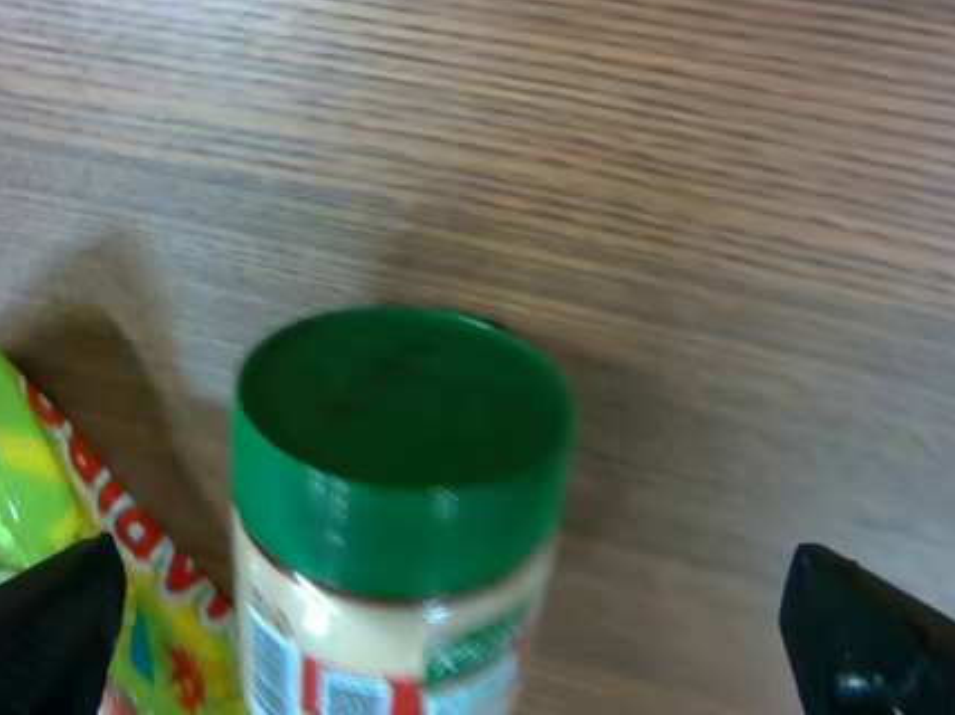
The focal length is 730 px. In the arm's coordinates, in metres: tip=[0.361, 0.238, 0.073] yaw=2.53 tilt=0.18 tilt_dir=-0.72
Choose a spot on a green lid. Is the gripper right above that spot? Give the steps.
Green lid: at (405, 416)
Going straight down, the gripper lands at: (482, 454)
Error right in the picture ≈ -0.015 m
Error up in the picture ≈ 0.000 m
Picture right, in the arm's axes = (cos(yaw), sin(yaw)) = (cos(2.53), sin(2.53)) = (-0.819, 0.574)
Picture up, in the arm's axes = (-sin(yaw), cos(yaw)) = (-0.574, -0.819)
Move = error right · picture right + error up · picture up = -0.015 · (-0.819, 0.574) + 0.000 · (-0.574, -0.819) = (0.012, -0.009) m
Target = tip + move = (0.361, 0.238) + (0.012, -0.009) = (0.373, 0.229) m
Distance to move = √(0.012² + (-0.009)²) = 0.015 m
Lined up (within 0.02 m)? 0.015 < 0.02, so yes
